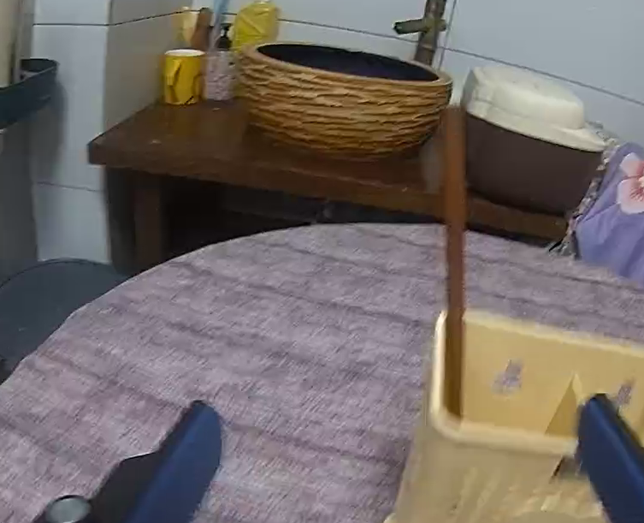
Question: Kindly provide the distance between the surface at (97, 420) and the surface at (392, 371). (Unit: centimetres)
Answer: 22.9

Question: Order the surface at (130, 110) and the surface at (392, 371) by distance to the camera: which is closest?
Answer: surface at (392, 371)

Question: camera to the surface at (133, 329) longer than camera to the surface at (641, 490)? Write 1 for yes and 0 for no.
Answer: 1

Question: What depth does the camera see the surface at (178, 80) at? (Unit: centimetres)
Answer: 99.7

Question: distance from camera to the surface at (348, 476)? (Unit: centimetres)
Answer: 31.7

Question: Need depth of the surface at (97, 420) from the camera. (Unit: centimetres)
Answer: 32.5

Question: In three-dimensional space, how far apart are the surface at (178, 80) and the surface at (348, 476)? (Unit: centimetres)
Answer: 90.0

